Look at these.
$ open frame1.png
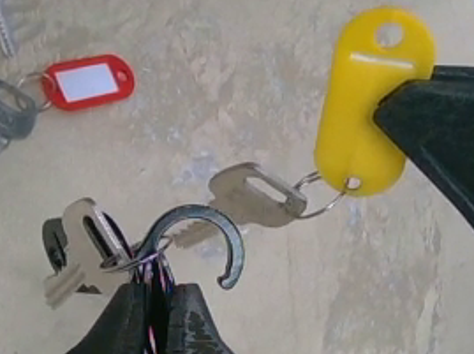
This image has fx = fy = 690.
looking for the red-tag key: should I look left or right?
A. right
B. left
B
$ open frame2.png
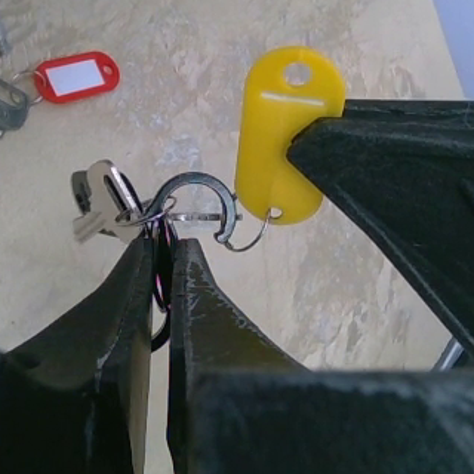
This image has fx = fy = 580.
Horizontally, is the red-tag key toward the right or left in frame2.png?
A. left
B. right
A
